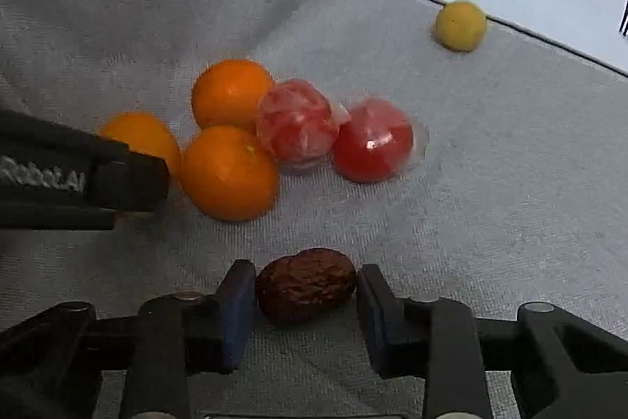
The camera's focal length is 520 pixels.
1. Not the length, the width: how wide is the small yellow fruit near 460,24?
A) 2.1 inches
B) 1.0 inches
B
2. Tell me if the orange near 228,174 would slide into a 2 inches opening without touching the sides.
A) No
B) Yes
B
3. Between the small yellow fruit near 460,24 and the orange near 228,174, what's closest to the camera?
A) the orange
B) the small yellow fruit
A
